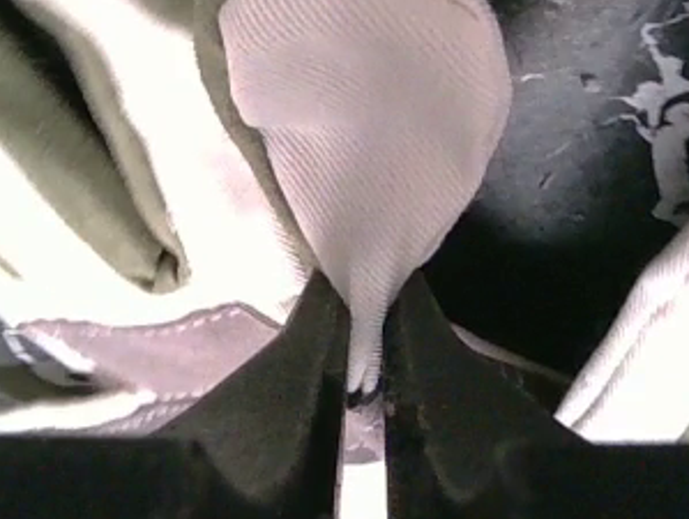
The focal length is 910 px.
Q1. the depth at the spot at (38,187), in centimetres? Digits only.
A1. 14.9

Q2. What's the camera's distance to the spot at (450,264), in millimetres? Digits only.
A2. 179

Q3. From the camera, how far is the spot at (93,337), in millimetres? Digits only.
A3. 198

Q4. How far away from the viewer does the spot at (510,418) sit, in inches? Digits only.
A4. 3.3

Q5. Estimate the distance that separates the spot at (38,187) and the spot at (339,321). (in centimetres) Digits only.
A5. 6.3

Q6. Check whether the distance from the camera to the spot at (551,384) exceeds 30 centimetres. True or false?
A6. false

